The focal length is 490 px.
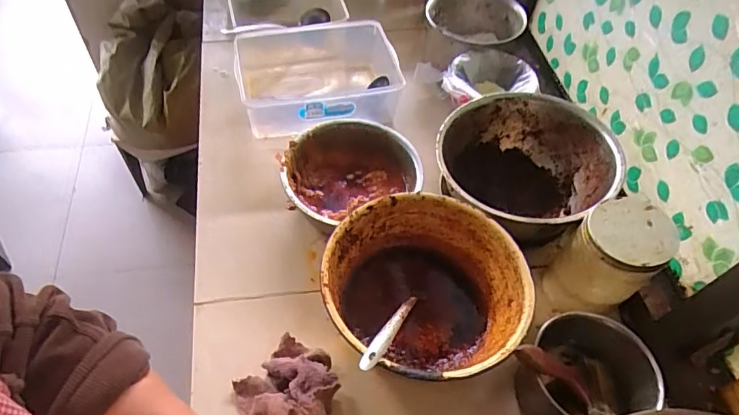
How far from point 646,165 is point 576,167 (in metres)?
0.099

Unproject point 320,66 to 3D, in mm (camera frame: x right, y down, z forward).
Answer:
(-108, -296, 1043)

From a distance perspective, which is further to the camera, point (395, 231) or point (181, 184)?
point (181, 184)

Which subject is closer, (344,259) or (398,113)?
(344,259)

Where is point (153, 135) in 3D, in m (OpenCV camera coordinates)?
(-0.677, -0.222, 1.479)

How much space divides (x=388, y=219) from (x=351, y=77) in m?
0.479

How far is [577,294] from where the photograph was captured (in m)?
0.654

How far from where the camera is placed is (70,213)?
178.6 cm

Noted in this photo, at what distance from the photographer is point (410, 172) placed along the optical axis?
0.788 m

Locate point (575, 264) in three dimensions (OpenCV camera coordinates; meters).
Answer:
(0.261, 0.075, 0.642)

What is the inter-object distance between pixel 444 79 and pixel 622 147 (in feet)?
0.993

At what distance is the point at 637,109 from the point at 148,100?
4.220 feet

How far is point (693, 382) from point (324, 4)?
3.054 feet

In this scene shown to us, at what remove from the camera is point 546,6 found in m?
0.993

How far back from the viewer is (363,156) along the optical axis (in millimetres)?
808

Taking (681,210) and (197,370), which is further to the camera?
(681,210)

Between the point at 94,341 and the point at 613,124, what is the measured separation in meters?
0.775

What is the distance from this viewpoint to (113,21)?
4.831ft

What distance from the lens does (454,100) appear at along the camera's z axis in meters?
0.874

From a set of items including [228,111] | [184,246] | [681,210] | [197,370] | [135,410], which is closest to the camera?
[135,410]

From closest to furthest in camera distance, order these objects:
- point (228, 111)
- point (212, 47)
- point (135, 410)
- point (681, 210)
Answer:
1. point (135, 410)
2. point (681, 210)
3. point (228, 111)
4. point (212, 47)

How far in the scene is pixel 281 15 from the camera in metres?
1.092

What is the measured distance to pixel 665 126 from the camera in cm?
70.7
